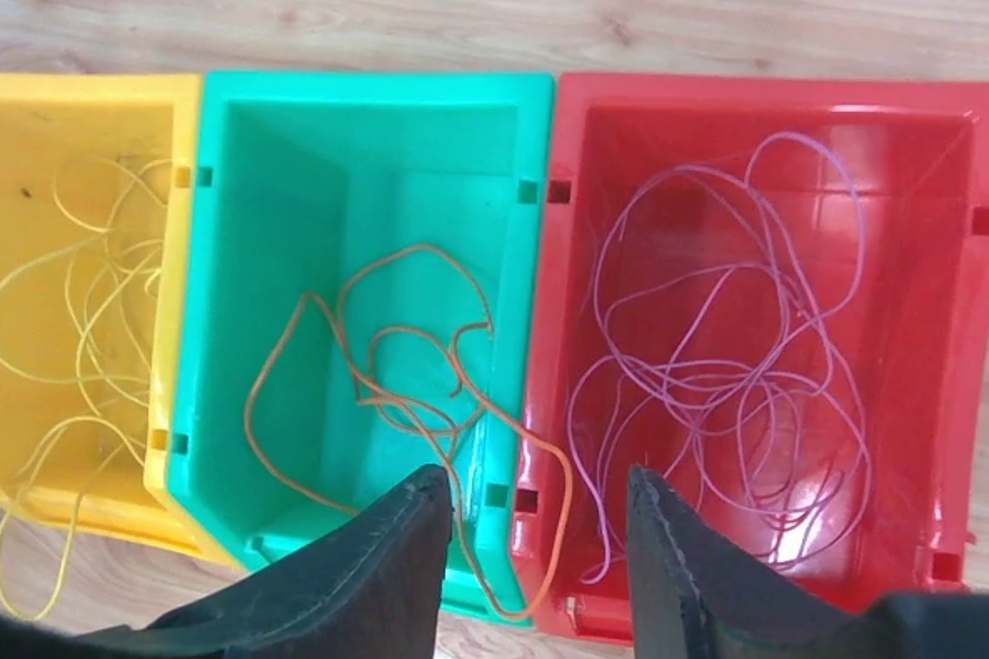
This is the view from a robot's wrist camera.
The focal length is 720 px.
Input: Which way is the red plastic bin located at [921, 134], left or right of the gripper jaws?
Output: Right
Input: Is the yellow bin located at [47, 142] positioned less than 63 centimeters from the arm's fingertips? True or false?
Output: True
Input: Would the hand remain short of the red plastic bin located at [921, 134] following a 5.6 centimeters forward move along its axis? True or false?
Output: True
